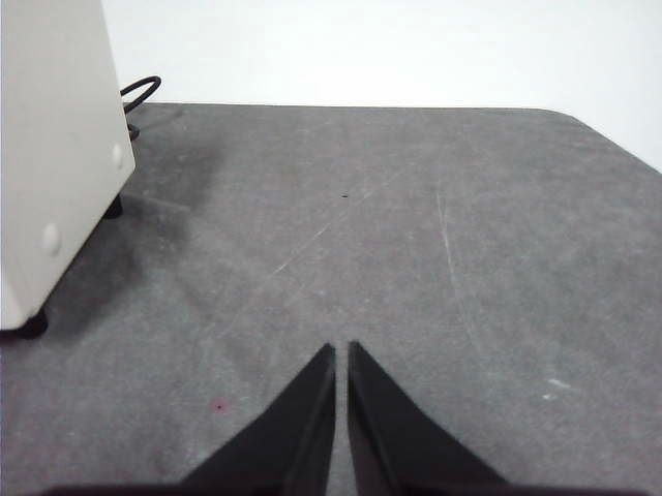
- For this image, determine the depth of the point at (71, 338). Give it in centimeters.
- 28.1 cm
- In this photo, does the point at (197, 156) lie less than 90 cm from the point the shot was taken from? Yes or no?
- yes
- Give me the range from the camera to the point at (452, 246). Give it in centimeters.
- 38.5 cm
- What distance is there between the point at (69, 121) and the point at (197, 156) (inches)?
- 8.8 in
